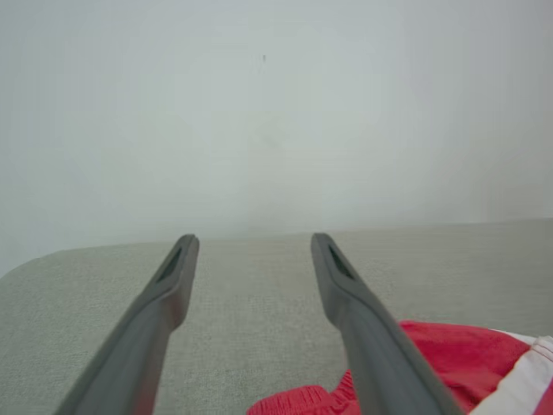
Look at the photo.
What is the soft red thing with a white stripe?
It looks like a piece of clothing with a gathered, ribbed edge.

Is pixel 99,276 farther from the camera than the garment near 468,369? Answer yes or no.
Yes.

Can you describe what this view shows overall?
Two dark gripper fingers reach into view above a flat, grey-green surface that looks like fabric. A bundle of red and white cloth lies toward the lower right, and a plain pale wall fills the background.

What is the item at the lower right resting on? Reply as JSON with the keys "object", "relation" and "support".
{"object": "red and white garment", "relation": "on", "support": "grey-green surface"}

